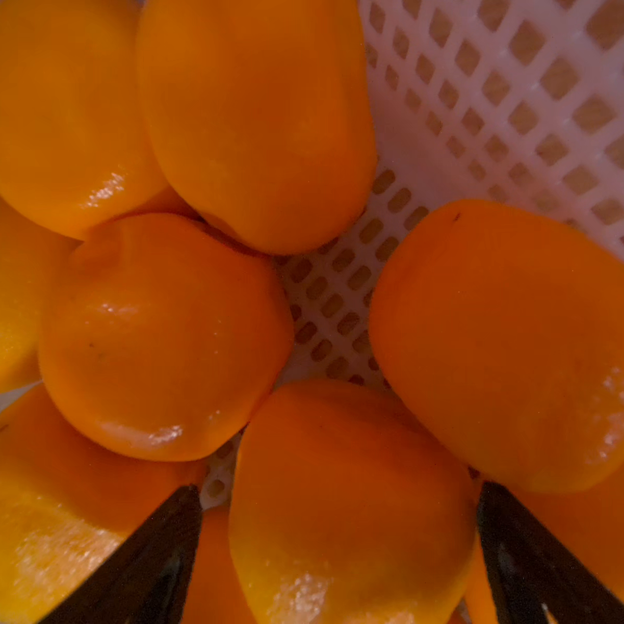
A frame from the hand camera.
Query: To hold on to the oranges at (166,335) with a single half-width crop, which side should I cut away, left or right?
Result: Right
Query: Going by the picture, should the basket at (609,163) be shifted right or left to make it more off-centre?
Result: Right
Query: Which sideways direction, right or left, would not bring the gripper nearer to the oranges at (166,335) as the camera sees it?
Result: Right
